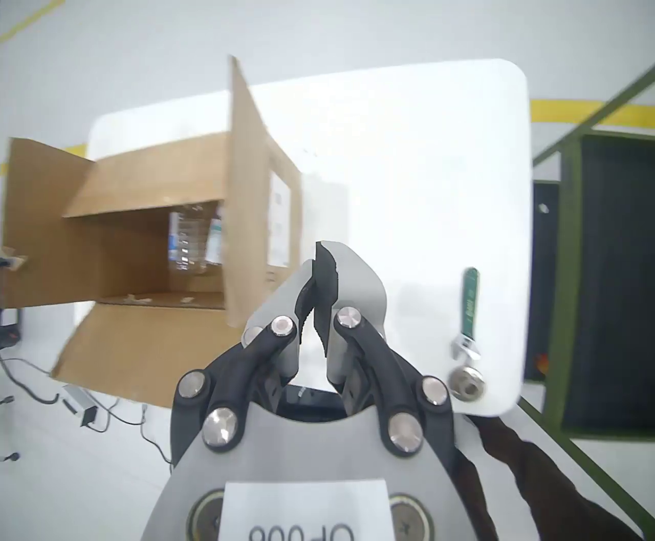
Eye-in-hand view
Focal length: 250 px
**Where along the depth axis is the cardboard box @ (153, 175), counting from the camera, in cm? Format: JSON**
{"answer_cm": 32.4}

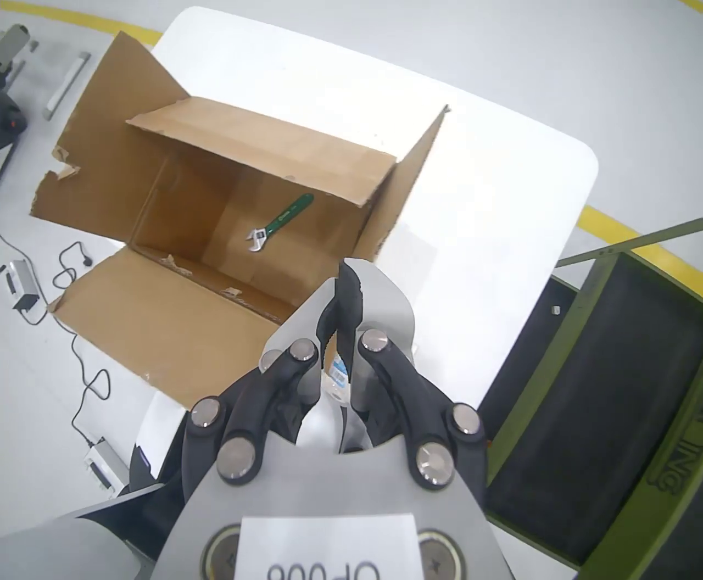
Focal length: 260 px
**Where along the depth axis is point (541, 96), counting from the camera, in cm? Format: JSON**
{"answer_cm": 102.6}

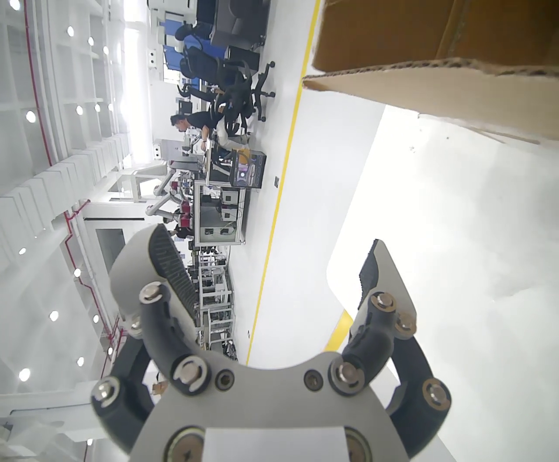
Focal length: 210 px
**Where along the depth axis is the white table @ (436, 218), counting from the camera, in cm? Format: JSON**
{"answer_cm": 31.1}

